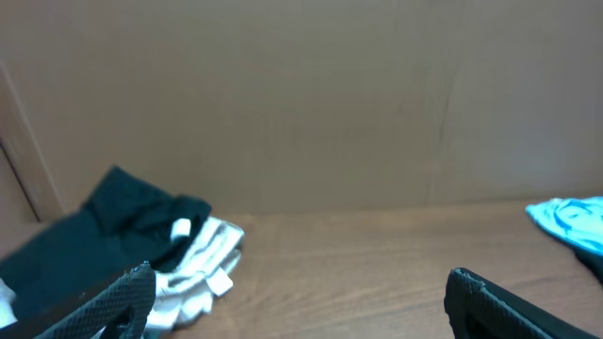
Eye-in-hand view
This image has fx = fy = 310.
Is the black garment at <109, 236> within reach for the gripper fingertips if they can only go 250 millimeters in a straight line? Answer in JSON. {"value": false}
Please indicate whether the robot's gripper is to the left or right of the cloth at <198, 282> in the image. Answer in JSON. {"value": "right"}
